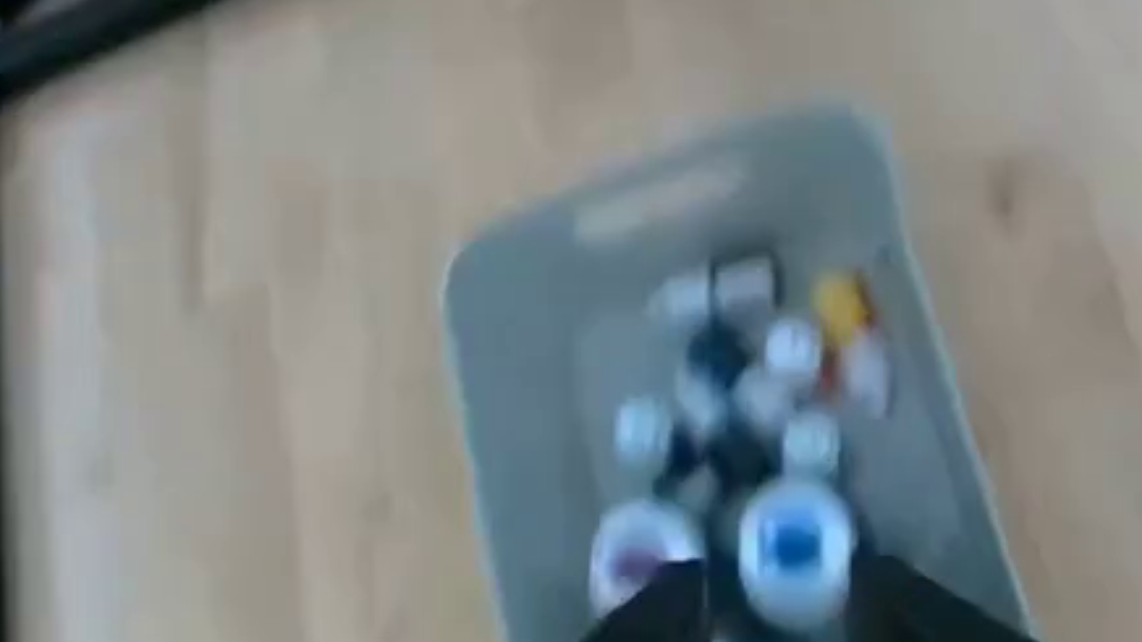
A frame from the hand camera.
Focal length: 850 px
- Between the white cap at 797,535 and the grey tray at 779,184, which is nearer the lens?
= white cap
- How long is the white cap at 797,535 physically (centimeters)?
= 4
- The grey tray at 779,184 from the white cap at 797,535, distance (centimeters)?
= 12
